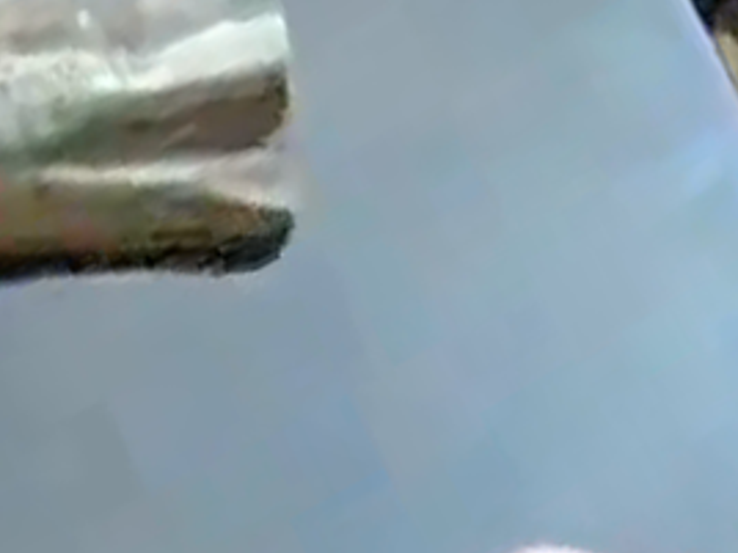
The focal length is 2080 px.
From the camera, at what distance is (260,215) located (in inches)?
20.73

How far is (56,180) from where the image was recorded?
1.687 feet

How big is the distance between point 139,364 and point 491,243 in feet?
0.316

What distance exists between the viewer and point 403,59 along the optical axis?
0.551 metres

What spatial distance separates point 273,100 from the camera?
1.712 feet

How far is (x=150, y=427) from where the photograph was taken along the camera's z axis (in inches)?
19.61

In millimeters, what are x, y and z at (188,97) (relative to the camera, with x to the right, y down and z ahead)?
(-45, -45, 517)

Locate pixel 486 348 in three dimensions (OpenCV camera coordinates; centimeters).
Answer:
(2.9, 1.7, 52.0)

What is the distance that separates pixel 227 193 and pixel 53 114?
0.049 m

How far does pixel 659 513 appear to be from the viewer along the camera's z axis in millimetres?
500

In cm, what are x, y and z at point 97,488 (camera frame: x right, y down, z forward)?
(-6.3, 4.9, 48.6)

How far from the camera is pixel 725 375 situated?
0.517 meters

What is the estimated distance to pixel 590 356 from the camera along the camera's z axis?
20.45 inches

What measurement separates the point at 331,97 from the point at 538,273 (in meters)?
0.070

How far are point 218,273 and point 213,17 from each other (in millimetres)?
66

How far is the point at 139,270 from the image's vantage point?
52.2cm
